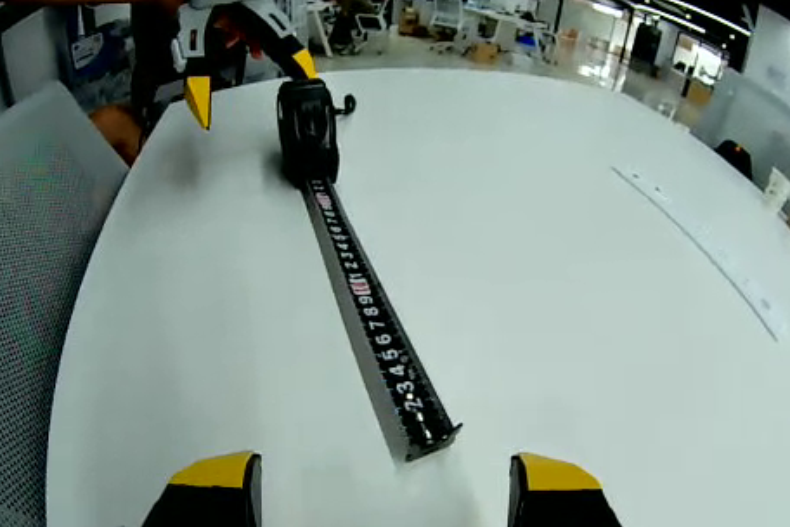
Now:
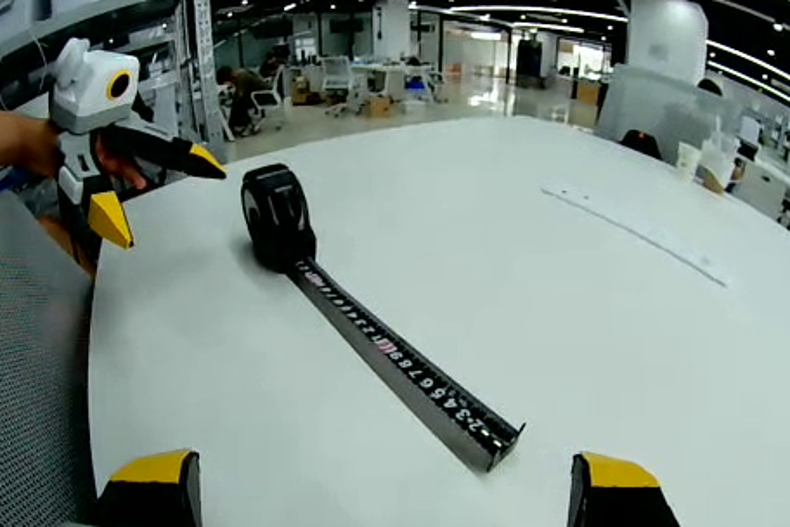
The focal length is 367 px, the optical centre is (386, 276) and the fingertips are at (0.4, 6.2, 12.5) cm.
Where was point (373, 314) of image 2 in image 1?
[363, 250]
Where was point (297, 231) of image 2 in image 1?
[319, 149]
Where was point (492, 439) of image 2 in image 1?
[424, 427]
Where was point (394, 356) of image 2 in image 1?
[363, 300]
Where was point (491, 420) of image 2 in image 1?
[431, 405]
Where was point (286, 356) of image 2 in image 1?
[265, 272]
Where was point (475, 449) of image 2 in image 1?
[400, 434]
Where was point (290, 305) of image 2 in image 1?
[292, 222]
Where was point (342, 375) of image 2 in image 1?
[312, 308]
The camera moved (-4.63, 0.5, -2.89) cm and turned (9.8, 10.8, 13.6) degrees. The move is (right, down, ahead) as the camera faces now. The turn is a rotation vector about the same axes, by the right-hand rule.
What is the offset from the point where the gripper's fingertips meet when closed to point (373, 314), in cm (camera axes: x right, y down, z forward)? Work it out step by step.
Same point in image 1: (363, 250)
Lens distortion: small
Without the rotation = (363, 250) rotated by (-9.8, -10.8, -13.6) degrees = (294, 328)
Parallax in x = 294 - 373 = -79 px
Pixels from centre = 294 - 386 = -92 px
Depth = (focal length · move right - pixels from centre · move ahead) / parallax = (367 · (-4.63) - (-92) · (-2.89)) / (-79) = (-1699.21 - 265.88) / (-79) = -1965.09 / (-79) = 24.9 cm
Right of the camera = (x - centre x) · depth / focal length = (373 - 386) · 24.9 / 367 = -0.9 cm
Down from the camera = (y - centre y) · depth / focal length = (314 - 276) · 24.9 / 367 = 2.6 cm
From the fingertips = (right, down, depth) - fingertips = (-0.9, 2.6, 24.9) - (0.4, 6.2, 12.5) = (-1.3, -3.6, 12.4) cm
Between the fingers? no
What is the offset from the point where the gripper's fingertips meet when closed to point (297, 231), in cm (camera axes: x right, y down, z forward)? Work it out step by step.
Same point in image 1: (319, 149)
Lens distortion: small
Without the rotation = (319, 149) rotated by (-9.8, -10.8, -13.6) degrees = (227, 238)
Parallax in x = 227 - 297 = -70 px
Pixels from centre = 227 - 386 = -159 px
Depth = (focal length · move right - pixels from centre · move ahead) / parallax = (367 · (-4.63) - (-159) · (-2.89)) / (-70) = (-1699.21 - 459.51) / (-70) = -2158.72 / (-70) = 30.8 cm
Right of the camera ≈ -7.7 cm
Down from the camera ≈ -3.9 cm
From the fingertips = (right, down, depth) - fingertips = (-7.7, -3.9, 30.8) - (0.4, 6.2, 12.5) = (-8.1, -10.1, 18.3) cm
Between the fingers? no
